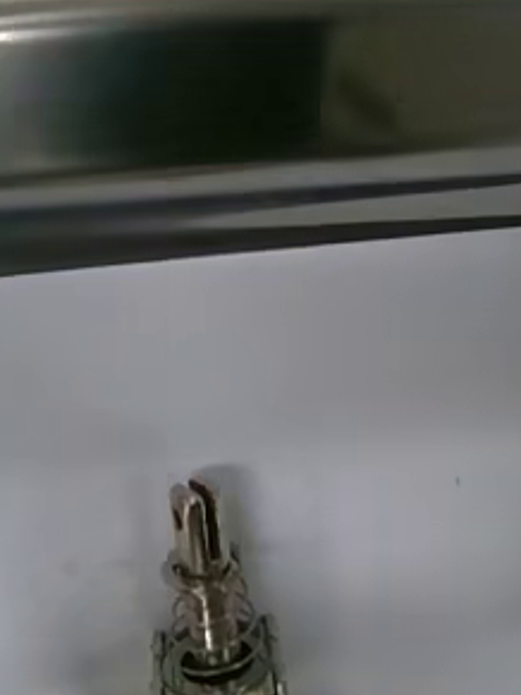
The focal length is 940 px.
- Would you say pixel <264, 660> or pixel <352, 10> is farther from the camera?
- pixel <264, 660>
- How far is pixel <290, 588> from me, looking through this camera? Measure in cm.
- 11 cm
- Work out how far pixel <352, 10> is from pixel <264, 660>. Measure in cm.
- 7 cm
